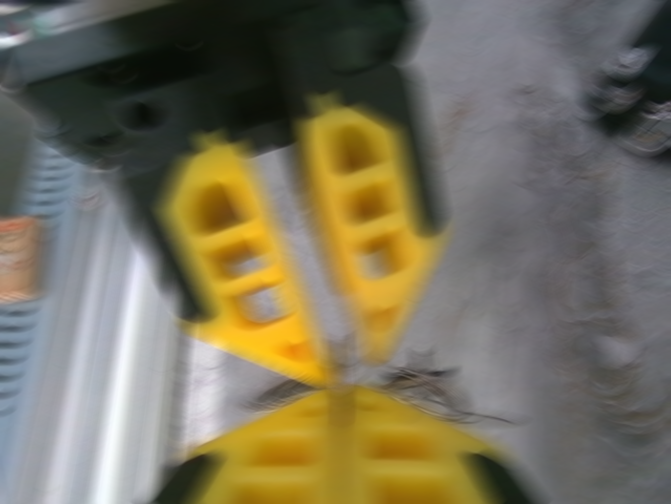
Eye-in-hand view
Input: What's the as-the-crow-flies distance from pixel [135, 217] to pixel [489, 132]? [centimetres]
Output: 31.4
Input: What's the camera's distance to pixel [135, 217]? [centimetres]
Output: 8.3
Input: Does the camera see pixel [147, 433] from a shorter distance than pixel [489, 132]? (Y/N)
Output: Y
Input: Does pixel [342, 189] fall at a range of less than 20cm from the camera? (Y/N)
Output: Y
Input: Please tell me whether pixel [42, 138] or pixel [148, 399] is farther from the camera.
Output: pixel [42, 138]
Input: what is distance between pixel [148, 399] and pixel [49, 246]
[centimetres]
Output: 14.2
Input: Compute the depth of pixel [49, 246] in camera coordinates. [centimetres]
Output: 30.4
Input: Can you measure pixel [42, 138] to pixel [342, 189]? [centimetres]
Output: 36.0
